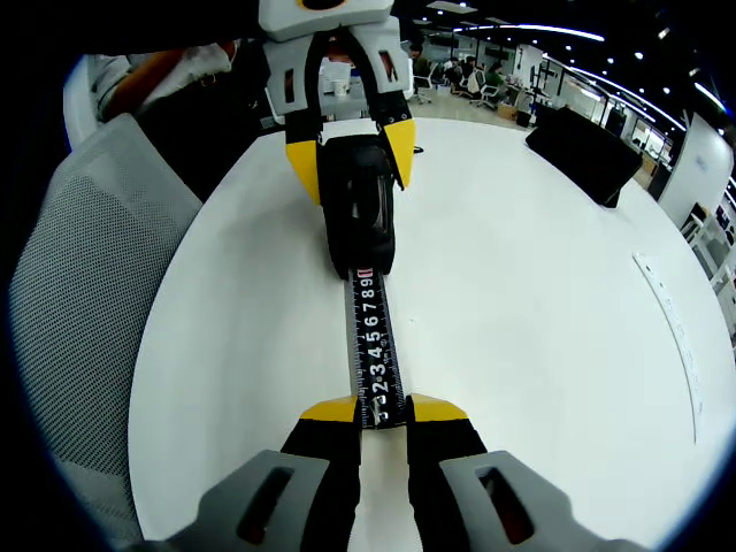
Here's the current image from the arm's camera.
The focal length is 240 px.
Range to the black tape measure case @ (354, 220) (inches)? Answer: about 5.5in
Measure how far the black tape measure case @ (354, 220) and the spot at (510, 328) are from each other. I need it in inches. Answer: about 4.9in
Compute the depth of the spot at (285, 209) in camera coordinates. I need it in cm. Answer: about 23.6cm
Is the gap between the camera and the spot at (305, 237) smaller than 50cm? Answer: yes
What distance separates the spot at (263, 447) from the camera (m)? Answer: about 0.105m
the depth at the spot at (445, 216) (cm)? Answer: about 22.0cm
